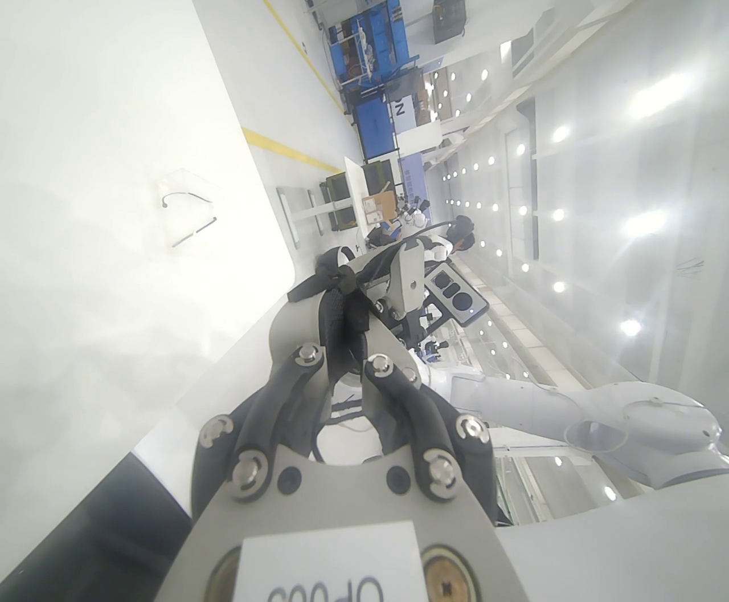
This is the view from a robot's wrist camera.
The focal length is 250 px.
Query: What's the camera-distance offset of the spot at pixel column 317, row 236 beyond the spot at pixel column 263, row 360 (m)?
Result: 1.13m
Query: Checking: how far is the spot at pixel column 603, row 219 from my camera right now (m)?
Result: 4.15m
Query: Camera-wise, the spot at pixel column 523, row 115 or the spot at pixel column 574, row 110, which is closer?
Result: the spot at pixel column 574, row 110
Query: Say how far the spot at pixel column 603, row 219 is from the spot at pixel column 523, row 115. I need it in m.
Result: 2.80m
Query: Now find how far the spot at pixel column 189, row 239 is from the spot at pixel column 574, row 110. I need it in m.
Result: 6.44m
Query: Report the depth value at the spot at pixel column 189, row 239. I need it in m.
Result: 0.34m
